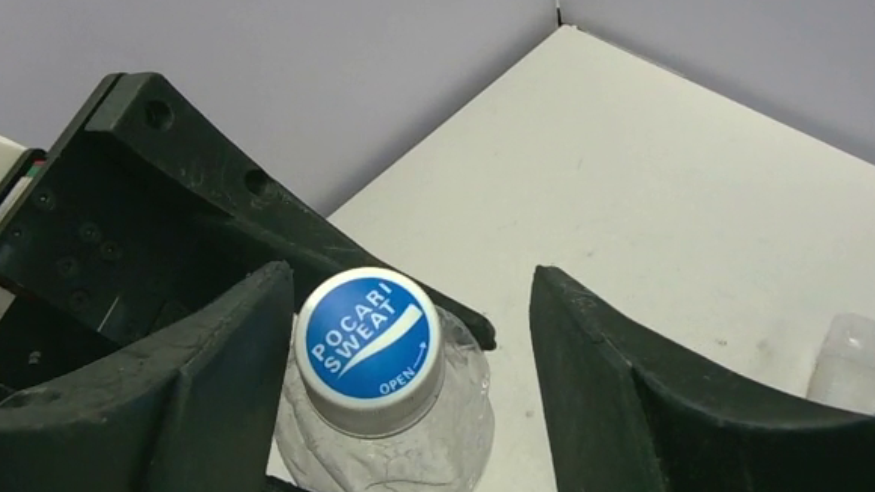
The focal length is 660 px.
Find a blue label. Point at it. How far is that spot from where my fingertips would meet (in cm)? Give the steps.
Where the fingertips would meet: at (408, 271), depth ~ 14.9 cm
Blue label: at (367, 326), depth ~ 13.0 cm
Forward = object depth - fingertip depth = 13.0 - 14.9 = -1.9 cm
Right of the fingertips ~ -0.8 cm
Down from the fingertips ~ 0.9 cm
Total distance = sqrt(forward**2 + right**2 + down**2) = sqrt((-1.9)**2 + (-0.8)**2 + 0.9**2) = 2.2 cm
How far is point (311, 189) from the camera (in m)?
0.824
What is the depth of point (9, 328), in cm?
15.6
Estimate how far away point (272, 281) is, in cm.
12.9
